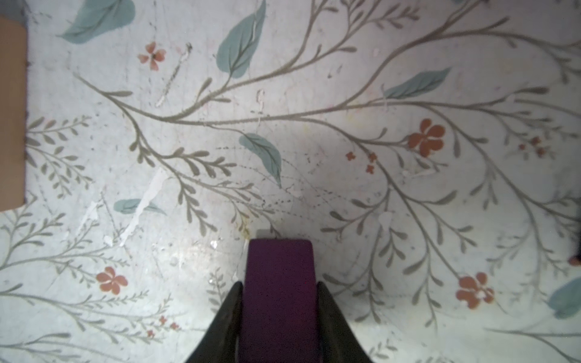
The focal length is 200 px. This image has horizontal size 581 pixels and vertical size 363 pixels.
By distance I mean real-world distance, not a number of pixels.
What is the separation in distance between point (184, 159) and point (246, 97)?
0.128 feet

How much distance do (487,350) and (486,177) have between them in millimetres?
85

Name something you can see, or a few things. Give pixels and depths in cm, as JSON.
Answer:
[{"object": "purple block", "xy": [280, 283], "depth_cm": 8.3}]

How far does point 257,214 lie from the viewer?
0.096 meters

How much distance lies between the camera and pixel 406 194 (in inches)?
3.72

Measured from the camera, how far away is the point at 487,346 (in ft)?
0.342

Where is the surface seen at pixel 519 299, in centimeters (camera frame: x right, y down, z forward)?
(11.9, 5.7, 10.1)

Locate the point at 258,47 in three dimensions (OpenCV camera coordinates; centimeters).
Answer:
(-0.9, -5.2, 8.7)

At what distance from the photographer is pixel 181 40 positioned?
87mm

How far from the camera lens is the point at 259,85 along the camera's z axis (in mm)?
89

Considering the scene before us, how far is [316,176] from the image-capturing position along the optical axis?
0.094m

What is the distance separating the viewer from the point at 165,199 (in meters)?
0.096

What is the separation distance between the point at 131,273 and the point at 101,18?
0.356 feet

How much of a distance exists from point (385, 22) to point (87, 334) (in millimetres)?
200

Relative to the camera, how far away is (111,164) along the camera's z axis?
0.308ft
